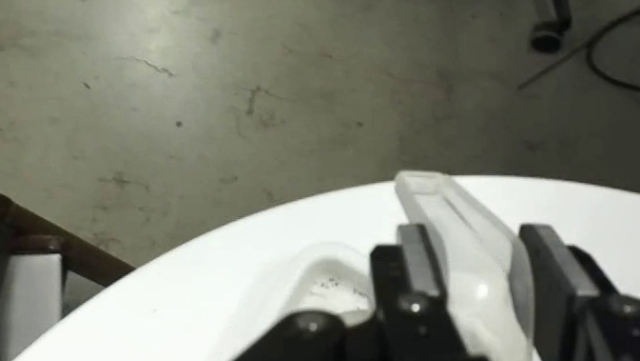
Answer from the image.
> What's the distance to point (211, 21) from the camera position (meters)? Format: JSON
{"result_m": 1.53}
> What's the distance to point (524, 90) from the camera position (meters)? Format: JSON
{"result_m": 1.37}
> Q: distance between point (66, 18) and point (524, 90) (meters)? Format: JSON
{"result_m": 1.01}
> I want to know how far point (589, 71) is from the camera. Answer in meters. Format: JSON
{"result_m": 1.36}
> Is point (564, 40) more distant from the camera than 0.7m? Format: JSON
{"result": true}
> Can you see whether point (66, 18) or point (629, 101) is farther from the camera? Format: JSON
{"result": "point (66, 18)"}
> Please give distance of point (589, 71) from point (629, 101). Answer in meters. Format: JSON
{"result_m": 0.10}
